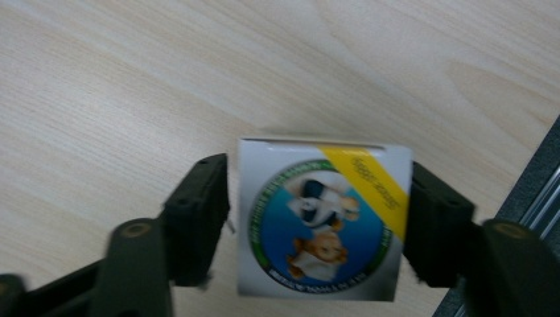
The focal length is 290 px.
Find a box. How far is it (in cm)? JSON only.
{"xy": [324, 198], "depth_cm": 8.8}
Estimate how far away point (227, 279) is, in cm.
14.9
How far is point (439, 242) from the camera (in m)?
0.07
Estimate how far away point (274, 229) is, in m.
0.09
